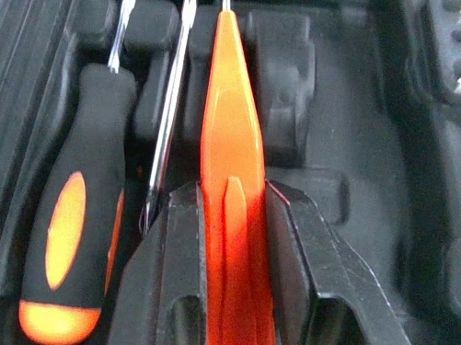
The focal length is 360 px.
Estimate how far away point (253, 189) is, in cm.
8.9
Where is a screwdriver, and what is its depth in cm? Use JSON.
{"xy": [240, 321], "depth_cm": 8.2}
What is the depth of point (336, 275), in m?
0.061
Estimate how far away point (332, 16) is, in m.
0.137
